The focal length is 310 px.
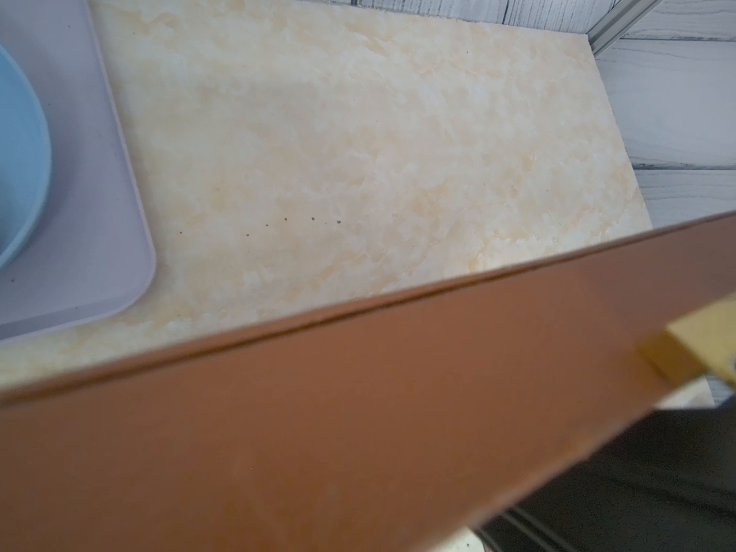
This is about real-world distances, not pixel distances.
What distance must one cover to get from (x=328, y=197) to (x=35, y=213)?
0.604ft

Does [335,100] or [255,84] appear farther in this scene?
[335,100]

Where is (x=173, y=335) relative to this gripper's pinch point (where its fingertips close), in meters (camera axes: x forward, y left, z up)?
(0.107, 0.126, 0.017)

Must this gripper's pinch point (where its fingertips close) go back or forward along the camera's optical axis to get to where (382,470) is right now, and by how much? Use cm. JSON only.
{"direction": "back", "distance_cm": 4.3}

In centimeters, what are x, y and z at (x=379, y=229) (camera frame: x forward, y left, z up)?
(28.3, -1.0, 3.8)

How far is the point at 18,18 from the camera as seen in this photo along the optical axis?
0.646 feet

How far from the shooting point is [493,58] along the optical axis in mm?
399

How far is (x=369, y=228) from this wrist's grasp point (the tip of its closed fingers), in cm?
20.9

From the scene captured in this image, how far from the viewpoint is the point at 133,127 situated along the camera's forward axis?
215 mm

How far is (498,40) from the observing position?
0.410 metres

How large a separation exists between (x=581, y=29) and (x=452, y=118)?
0.978 ft

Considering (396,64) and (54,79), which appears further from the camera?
(396,64)

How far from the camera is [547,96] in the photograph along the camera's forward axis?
0.430 metres

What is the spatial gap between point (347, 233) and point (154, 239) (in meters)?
0.143

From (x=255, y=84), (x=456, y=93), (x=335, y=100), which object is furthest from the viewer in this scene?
(x=456, y=93)

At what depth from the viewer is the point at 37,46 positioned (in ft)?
0.651

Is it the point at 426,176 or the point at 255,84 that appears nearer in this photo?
the point at 255,84

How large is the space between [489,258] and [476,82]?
0.199 meters

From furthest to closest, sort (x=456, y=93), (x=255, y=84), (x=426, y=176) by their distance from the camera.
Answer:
1. (x=456, y=93)
2. (x=426, y=176)
3. (x=255, y=84)

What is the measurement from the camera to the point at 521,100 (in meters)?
0.406

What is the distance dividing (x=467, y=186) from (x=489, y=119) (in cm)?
9.5

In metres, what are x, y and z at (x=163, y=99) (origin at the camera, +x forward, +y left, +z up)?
(0.228, 0.152, 0.122)

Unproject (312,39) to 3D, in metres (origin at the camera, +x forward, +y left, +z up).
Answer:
(0.294, 0.052, 0.204)

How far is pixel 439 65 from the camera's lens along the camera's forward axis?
1.172ft

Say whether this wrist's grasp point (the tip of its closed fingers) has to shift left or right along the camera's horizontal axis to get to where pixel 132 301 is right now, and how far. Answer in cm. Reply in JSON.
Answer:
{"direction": "left", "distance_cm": 14.5}

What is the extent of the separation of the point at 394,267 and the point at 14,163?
0.261 m

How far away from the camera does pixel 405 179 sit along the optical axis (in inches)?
12.08
